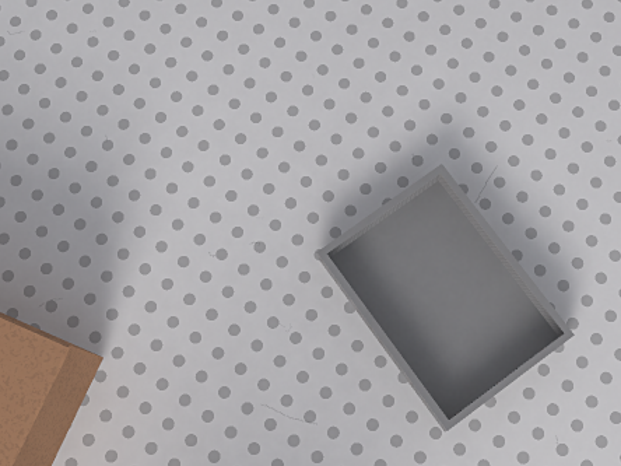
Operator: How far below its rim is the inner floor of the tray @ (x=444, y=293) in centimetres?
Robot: 1.0 cm.
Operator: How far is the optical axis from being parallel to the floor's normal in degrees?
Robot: 13°.
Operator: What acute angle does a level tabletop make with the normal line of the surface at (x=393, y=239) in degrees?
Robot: 90°.
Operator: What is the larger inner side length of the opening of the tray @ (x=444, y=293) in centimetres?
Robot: 6.7 cm.
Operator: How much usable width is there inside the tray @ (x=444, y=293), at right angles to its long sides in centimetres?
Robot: 4.7 cm.
